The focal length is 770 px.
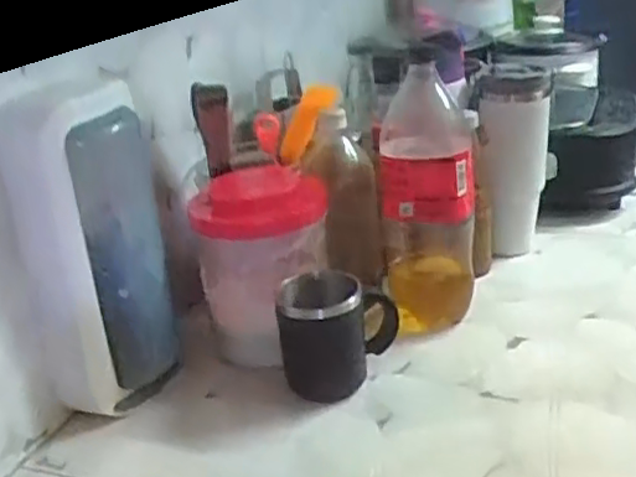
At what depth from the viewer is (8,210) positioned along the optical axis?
66.8cm

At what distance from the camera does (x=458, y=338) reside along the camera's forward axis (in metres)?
0.817

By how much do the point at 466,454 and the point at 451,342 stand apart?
0.168 meters

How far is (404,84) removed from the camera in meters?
0.906

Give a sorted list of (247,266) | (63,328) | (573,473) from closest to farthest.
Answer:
(573,473)
(63,328)
(247,266)

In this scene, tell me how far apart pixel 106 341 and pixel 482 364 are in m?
0.372

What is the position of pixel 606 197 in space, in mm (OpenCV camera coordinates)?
(414, -59, 1097)

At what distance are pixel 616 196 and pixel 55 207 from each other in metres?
0.787

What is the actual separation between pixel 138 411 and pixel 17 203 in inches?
9.46

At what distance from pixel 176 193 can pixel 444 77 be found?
0.369 meters

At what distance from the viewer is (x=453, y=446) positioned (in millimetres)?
673

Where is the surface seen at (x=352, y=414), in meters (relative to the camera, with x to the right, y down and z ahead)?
(0.033, 0.165, 0.721)

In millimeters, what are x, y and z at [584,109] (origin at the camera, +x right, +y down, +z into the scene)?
(432, -209, 1241)

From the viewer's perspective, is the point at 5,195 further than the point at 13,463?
No

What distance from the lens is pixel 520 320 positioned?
84.4 cm

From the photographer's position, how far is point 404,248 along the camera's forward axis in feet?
3.058

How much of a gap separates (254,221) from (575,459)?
36.1cm

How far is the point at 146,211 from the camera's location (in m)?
0.753

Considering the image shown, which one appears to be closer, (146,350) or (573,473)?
(573,473)

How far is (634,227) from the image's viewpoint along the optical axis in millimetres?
1047

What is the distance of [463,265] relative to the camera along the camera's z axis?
88.4cm

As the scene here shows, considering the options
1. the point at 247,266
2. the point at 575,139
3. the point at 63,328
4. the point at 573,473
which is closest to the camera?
the point at 573,473

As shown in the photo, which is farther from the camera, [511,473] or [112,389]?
[112,389]
